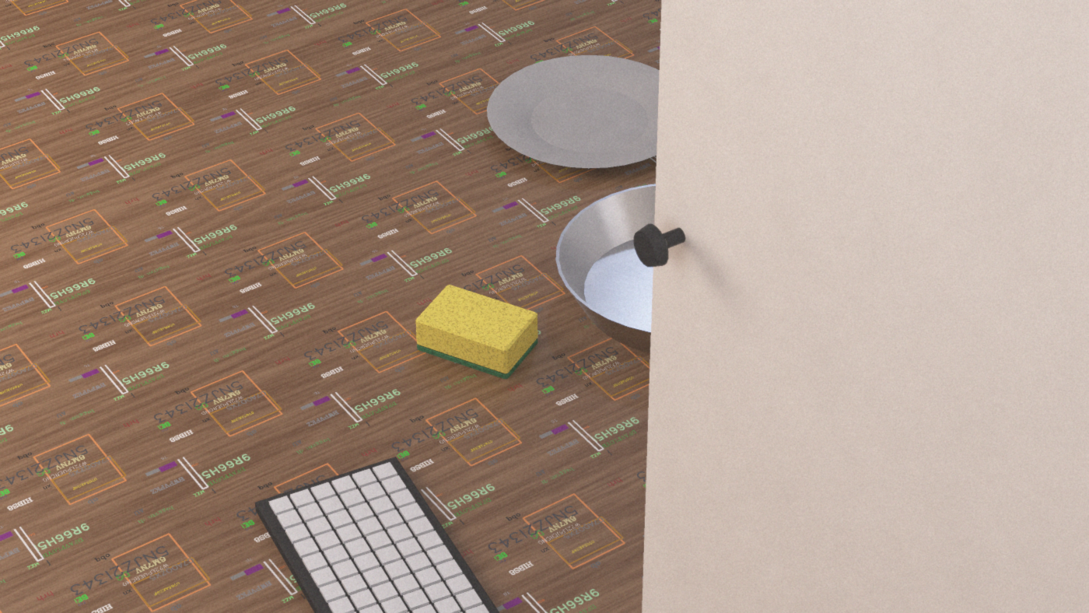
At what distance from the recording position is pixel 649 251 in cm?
141.7

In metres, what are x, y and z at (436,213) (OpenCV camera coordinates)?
(-0.108, -0.093, 2.283)

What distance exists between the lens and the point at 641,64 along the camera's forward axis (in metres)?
2.471

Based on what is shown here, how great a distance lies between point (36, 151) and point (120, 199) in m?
0.132

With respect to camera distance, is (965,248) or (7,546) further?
(7,546)

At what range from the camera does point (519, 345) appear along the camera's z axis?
6.821 feet

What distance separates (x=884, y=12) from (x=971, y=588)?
0.336 meters

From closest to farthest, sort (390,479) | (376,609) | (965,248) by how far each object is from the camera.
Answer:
(965,248)
(376,609)
(390,479)

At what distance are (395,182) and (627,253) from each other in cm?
26.5

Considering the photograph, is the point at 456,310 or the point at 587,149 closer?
the point at 456,310

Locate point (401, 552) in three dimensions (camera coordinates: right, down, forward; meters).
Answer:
(-0.117, 0.203, 1.879)

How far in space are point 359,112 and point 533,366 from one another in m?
0.464

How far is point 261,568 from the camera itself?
6.196ft

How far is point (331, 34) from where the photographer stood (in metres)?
2.553

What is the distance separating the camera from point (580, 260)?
2.192 metres

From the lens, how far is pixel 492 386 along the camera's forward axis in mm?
2072

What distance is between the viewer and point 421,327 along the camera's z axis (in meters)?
2.092

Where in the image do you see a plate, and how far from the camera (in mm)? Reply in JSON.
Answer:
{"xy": [579, 111], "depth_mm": 2420}
